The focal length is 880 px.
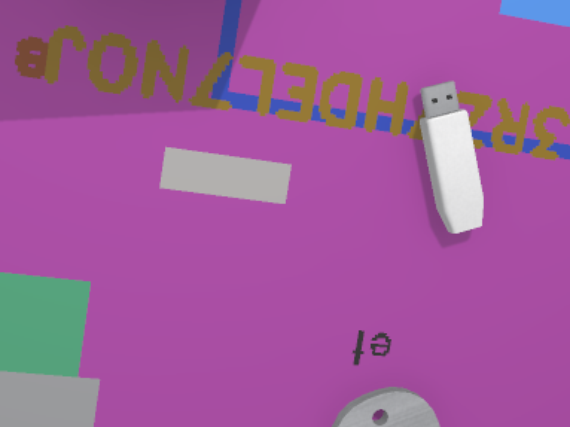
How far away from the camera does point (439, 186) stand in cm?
20.4

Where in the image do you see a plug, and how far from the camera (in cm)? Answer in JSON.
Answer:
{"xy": [451, 158], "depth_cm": 20.3}

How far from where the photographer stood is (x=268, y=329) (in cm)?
20.5

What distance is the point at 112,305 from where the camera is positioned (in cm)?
19.6

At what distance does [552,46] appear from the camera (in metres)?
0.211

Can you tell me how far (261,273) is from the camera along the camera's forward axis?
0.665 ft

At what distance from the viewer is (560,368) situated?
8.86 inches

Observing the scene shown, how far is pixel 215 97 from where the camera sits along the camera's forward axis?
19.4 cm

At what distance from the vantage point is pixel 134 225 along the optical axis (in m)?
0.194
